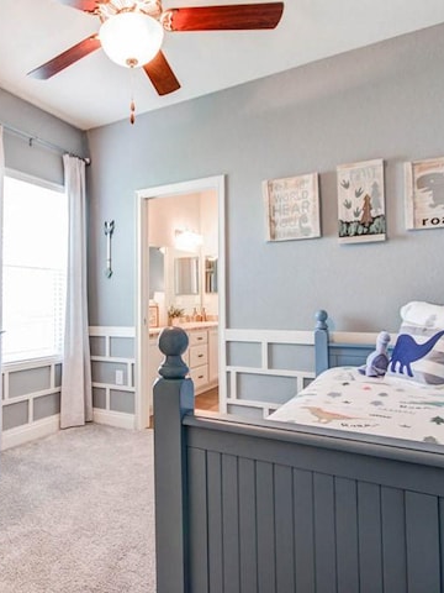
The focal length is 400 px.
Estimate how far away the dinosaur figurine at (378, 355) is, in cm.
210.2
